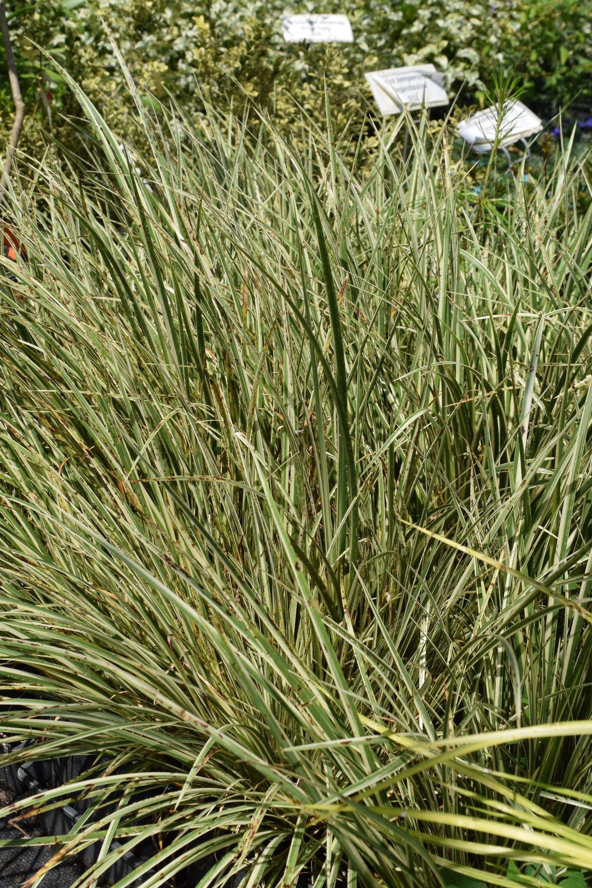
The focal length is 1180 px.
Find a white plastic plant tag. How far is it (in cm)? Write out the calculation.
Location: (508, 126)
Edges: (459, 135), (539, 118)
Apparent span = √((539 − 459)² + (135 − 118)²) = 82 px
Real span ≈ 8.5 cm
Distance from the camera = focal length × real span / apparent span = 1180 × 8.5 / 82 = 122.3 cm
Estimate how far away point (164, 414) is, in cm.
77.3
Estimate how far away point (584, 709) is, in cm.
70.3
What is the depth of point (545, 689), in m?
0.682
